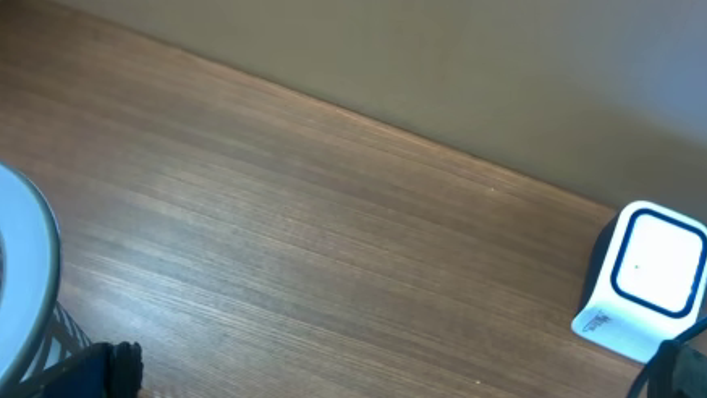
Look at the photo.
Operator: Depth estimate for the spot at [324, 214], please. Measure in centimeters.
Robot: 54.4 cm
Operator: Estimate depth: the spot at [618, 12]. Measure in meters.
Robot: 0.390 m
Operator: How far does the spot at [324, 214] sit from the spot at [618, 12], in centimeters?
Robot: 32.4 cm
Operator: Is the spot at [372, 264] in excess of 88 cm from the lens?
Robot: no
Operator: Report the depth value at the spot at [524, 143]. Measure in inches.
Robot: 21.5 in
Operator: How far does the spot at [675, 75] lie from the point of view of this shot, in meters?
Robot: 0.412 m
